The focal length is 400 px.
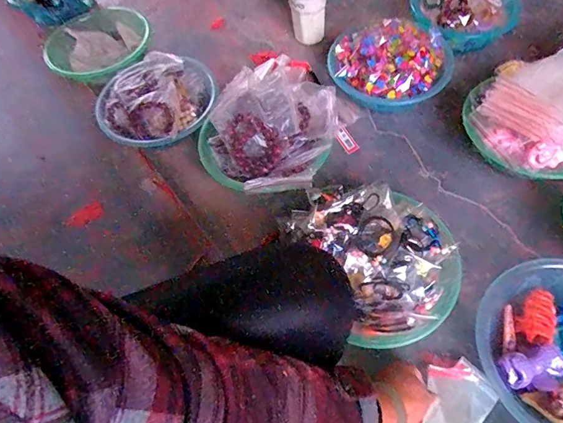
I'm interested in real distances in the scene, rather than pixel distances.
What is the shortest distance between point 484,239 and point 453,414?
27.6 centimetres

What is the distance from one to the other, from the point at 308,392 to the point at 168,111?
0.604 meters

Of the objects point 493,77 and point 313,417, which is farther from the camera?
point 493,77

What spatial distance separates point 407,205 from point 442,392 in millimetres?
261

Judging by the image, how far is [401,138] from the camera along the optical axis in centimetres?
74.0

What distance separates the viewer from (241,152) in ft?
2.274

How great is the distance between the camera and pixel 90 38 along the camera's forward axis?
1.006 metres

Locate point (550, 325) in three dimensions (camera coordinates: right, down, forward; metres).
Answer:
(0.368, 0.156, 0.526)

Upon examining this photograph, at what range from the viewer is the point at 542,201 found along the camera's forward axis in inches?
24.21

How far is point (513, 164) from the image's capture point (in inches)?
24.98

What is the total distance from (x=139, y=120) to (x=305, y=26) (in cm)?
41.1

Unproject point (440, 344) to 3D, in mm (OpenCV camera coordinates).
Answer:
(234, 195, 571)

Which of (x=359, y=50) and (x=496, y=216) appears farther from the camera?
(x=359, y=50)

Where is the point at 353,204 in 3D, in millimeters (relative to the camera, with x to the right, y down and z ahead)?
(107, -11, 575)

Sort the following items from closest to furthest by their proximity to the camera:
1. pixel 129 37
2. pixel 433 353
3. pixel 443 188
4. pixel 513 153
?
1. pixel 433 353
2. pixel 513 153
3. pixel 443 188
4. pixel 129 37

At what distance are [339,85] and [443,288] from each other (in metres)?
0.411

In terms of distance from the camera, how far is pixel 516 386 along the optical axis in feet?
1.640

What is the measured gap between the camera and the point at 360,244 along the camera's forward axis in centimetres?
53.9

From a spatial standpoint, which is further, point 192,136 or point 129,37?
point 129,37

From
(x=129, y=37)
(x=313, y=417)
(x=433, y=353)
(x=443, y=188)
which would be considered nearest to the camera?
(x=313, y=417)

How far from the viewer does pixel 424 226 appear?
0.550 meters

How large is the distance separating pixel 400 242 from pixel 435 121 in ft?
1.027

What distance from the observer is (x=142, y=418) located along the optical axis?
21.6 centimetres
